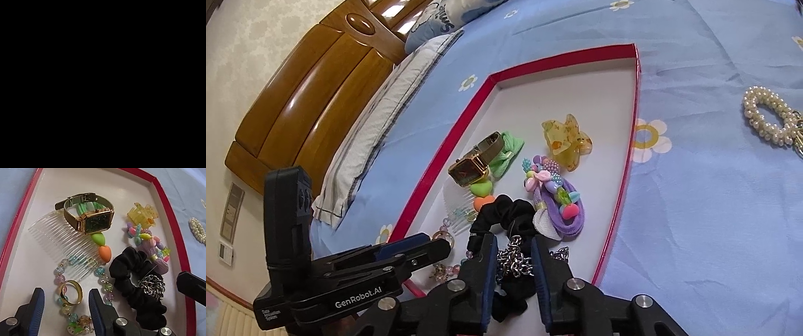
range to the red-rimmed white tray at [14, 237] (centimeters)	12
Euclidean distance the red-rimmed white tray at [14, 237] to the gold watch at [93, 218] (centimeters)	7
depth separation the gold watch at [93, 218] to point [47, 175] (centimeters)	5
